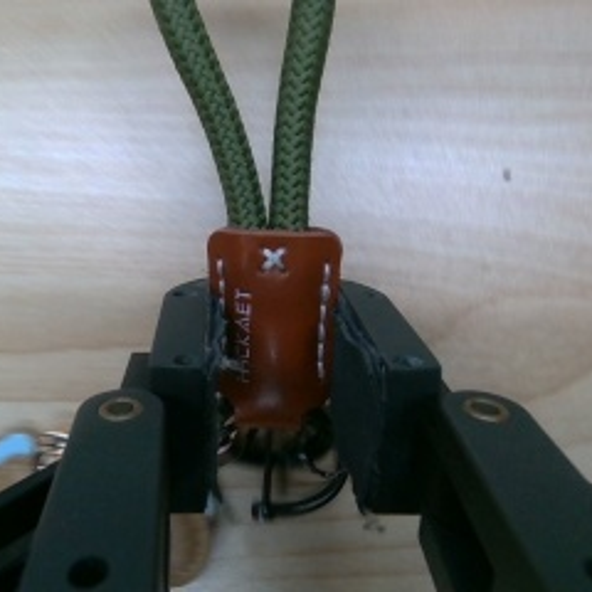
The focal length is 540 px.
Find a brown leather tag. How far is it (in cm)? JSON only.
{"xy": [270, 265], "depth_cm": 8.6}
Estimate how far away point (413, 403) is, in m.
0.07
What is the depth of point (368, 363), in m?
0.08
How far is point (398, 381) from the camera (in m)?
0.07
